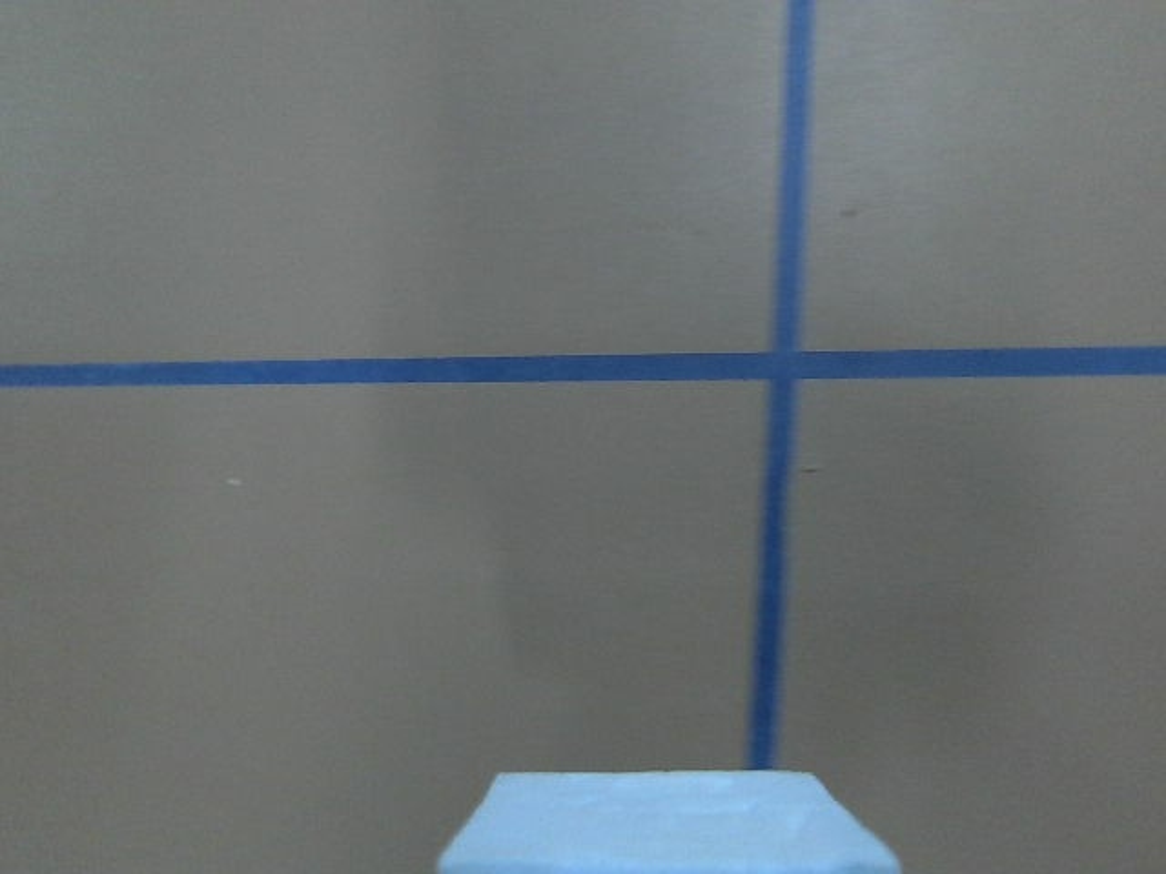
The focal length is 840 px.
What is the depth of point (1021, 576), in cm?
28.9
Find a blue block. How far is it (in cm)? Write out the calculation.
Position in the image: (669, 820)
Edge pixels: (467, 823), (859, 823)
Size in pixels = 859 - 467 = 392 px
Physical size ~ 6.2 cm
Distance from the camera = focal length * physical size / size in pixels = 840 * 6.2 / 392 = 13.3 cm
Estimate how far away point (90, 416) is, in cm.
35.6
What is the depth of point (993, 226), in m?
0.304
